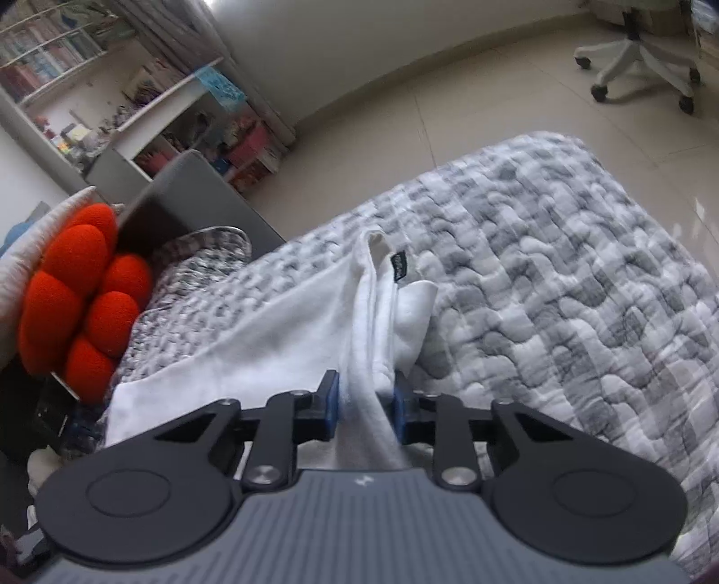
the depth at point (522, 210), in inches? No need to be exact. Answer in JSON.
=> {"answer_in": 8}
How far is point (325, 215) from me, looking through this camera, in inches? No need to be exact. Answer in JSON.
=> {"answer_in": 47}
distance camera point (629, 300)
Give it in inches. No need to be exact. Answer in JSON.
=> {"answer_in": 5}
